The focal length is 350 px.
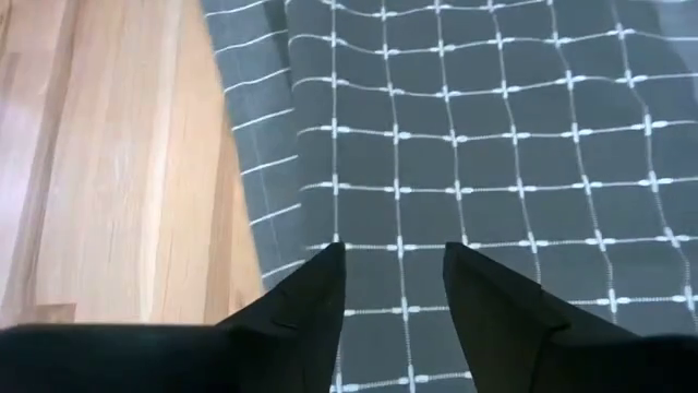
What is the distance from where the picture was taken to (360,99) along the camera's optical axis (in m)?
0.218

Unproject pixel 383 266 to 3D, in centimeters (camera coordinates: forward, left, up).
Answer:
(19.0, -1.7, -3.5)

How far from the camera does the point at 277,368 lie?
48mm

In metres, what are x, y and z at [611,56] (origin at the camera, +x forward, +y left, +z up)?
(0.218, -0.162, 0.091)

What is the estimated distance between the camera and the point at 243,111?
22.5cm

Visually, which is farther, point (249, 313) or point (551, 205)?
point (551, 205)

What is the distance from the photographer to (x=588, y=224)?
0.191 meters

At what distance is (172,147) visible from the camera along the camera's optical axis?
0.222 m

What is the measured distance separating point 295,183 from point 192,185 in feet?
0.209

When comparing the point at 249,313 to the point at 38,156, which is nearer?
the point at 249,313

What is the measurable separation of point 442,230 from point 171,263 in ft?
0.504

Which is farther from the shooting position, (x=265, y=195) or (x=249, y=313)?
(x=265, y=195)

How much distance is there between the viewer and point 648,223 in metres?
0.189

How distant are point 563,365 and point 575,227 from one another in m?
0.166

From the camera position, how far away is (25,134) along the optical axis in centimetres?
23.1

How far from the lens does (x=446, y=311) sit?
0.590 ft

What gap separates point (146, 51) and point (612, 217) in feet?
1.023

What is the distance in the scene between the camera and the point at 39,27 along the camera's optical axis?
25.6cm

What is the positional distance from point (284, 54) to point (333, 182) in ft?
0.325

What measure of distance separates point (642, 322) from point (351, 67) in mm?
213

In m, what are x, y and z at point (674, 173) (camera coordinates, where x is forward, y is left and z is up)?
(0.195, -0.181, 0.016)
